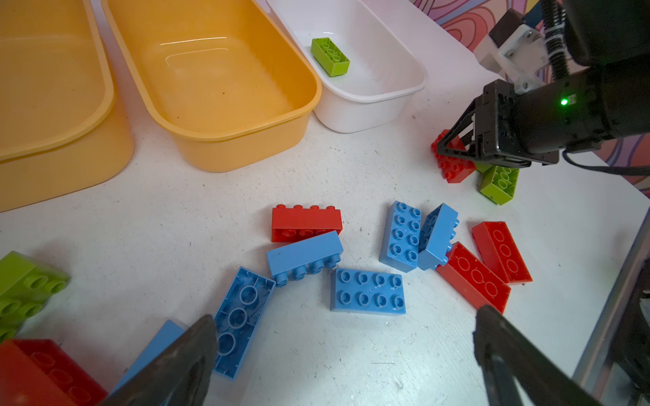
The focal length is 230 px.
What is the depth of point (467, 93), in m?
0.436
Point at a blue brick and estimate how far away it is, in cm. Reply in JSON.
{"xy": [364, 292], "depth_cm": 19.2}
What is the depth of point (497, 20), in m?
0.530
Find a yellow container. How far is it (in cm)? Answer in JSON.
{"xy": [229, 86], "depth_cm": 30.2}
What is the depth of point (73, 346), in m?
0.157
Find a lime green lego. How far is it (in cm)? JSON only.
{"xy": [326, 52], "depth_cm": 35.9}
